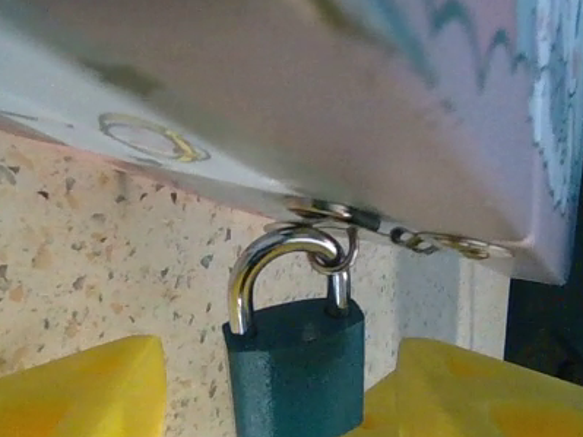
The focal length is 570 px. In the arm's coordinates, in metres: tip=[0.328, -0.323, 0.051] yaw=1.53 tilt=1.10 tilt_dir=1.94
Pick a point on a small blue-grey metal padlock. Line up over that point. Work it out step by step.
Small blue-grey metal padlock: at (295, 370)
Going straight down, the gripper lands at: (279, 366)
Gap right in the picture ≈ 0.003 m
Gap up in the picture ≈ -0.001 m
Picture right, in the arm's axes = (cos(yaw), sin(yaw)) = (cos(1.53), sin(1.53)) = (0.041, 0.999)
Picture up, in the arm's axes = (-sin(yaw), cos(yaw)) = (-0.999, 0.041)
Move = gap right * picture right + gap up * picture up = 0.003 * (0.041, 0.999) + (-0.001) * (-0.999, 0.041) = (0.001, 0.003) m
Target = tip + move = (0.328, -0.323) + (0.001, 0.003) = (0.329, -0.320) m
Length of the move = sqrt(0.001^2 + 0.003^2) = 0.003 m
Already lined up (within 0.02 m)? 0.003 < 0.02, so yes
